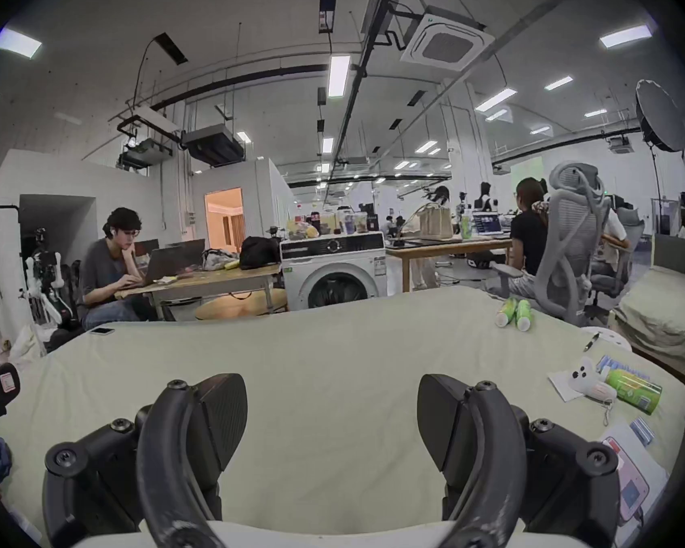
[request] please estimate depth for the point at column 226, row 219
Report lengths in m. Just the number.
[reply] 6.102
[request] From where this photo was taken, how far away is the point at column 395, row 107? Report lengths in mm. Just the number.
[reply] 6413
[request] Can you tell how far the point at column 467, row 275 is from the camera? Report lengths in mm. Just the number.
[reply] 3420
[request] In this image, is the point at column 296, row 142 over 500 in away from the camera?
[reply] no
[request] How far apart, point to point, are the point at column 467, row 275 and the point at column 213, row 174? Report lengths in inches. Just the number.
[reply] 256.9
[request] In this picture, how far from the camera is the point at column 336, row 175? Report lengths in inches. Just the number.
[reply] 302.1
